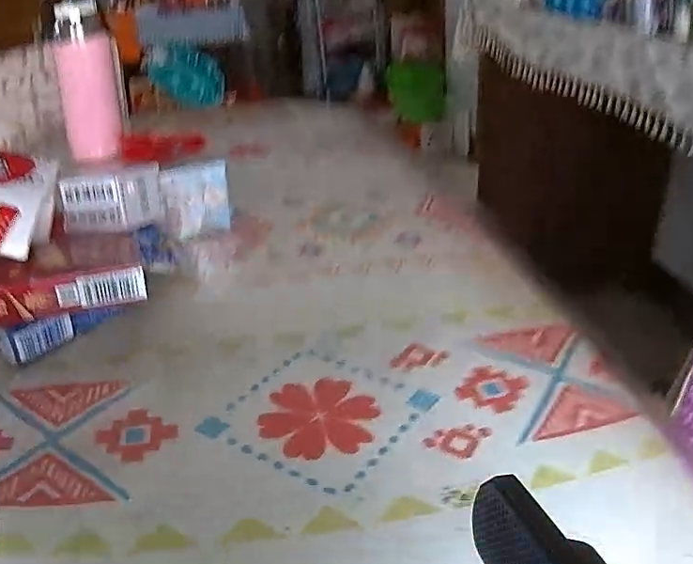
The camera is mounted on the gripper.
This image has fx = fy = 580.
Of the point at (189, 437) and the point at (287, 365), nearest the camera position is the point at (189, 437).
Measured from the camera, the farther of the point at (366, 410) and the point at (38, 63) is the point at (38, 63).
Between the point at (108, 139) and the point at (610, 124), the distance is 142.2 cm.
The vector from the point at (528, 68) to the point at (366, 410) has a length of 147.6 cm.
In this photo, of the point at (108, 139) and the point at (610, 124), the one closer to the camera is the point at (108, 139).
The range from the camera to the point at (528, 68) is 148.3 cm.
